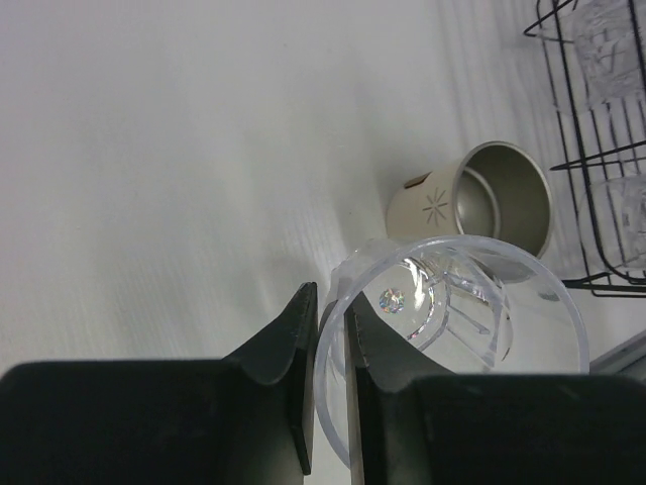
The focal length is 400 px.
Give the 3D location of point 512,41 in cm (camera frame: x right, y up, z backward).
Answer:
(16.9, 18.4, -35.7)

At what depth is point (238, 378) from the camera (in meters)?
0.04

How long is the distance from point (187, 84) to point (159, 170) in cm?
5.8

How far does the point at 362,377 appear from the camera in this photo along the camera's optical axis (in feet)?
0.22

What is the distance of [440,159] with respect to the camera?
0.31m

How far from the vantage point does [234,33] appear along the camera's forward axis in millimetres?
258

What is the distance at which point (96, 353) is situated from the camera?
0.699 feet

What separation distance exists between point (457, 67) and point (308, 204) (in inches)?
7.22

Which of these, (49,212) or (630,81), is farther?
(630,81)

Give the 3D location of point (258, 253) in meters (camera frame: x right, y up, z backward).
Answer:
(-0.044, -0.006, -0.252)

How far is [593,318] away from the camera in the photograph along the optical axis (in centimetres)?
37.0

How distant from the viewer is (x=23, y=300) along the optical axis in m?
0.20

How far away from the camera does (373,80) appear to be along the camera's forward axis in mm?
296

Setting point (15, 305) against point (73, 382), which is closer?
point (73, 382)

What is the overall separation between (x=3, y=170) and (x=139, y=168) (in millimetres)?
65

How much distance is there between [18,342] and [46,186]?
0.270 feet

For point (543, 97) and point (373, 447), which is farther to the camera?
point (543, 97)
